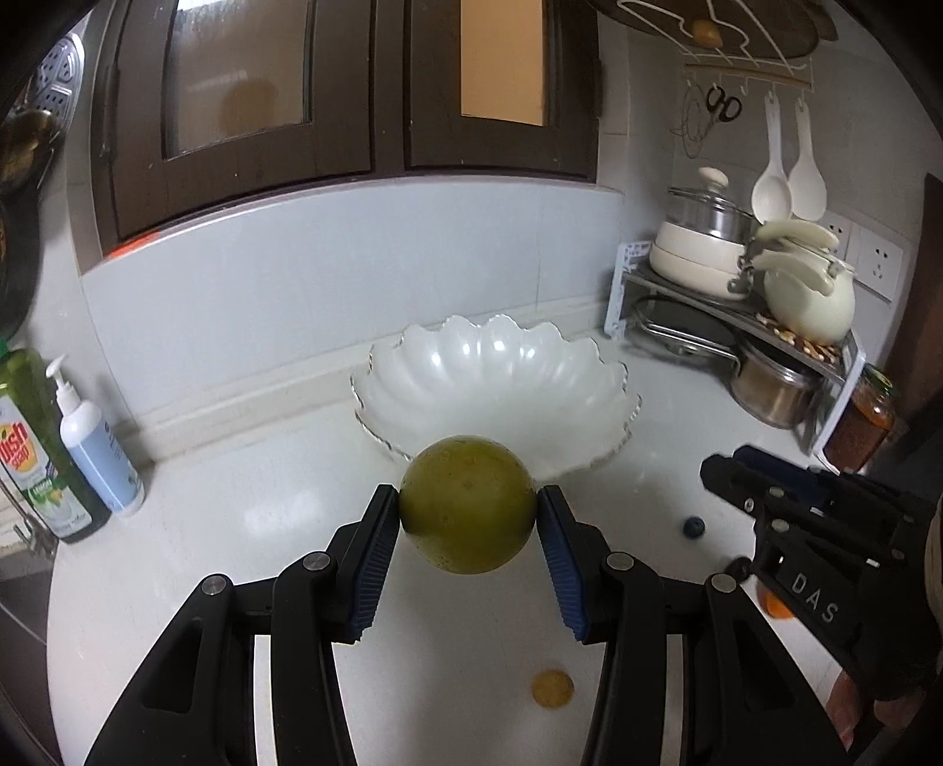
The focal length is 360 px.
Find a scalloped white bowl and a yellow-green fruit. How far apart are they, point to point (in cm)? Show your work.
Scalloped white bowl: at (535, 392), depth ≈ 43.6 cm
Yellow-green fruit: at (466, 493), depth ≈ 10.1 cm
Difference in the image plane ≈ 9.1 cm
Depth difference = 43.6 - 10.1 = 33.5 cm
Distance = √(difference in the image plane² + depth difference²) = √(9.1² + 33.5²) = 34.7 cm
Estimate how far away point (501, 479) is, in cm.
10.4
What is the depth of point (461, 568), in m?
0.10
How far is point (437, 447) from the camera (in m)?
0.11
